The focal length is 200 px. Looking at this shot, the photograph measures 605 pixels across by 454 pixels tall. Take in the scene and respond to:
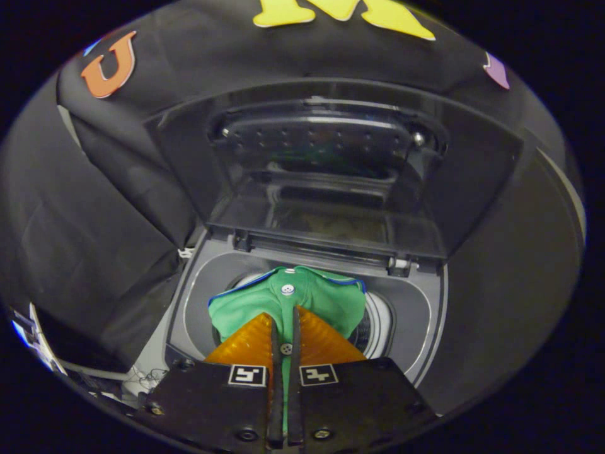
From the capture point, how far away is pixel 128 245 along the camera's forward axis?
2.331 ft

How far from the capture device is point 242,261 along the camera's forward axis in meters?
0.260

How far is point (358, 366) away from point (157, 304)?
55.33 inches

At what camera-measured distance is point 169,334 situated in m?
0.191

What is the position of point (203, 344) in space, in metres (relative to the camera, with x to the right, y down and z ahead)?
(-0.128, 0.179, 0.200)

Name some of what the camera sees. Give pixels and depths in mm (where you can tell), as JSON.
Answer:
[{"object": "washing machine lid", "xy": [320, 170]}, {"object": "grey top panel", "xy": [421, 315]}, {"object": "drum", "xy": [377, 328], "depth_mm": 231}, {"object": "green shirt", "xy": [314, 299]}]

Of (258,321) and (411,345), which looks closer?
(258,321)

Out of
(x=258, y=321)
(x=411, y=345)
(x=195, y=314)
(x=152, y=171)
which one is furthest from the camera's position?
(x=152, y=171)

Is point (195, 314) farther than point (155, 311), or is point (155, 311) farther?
point (155, 311)

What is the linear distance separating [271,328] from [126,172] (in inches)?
34.81

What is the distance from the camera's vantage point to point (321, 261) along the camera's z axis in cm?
23.1

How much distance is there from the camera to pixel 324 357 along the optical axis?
78mm

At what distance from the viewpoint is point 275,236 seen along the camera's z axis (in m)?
0.234

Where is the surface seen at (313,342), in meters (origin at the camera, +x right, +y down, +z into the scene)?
(0.007, 0.071, 0.092)

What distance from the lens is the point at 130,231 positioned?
699mm

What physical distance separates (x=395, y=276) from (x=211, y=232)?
247 mm

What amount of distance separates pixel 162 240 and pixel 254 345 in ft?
3.497

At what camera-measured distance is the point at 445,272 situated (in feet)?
0.663
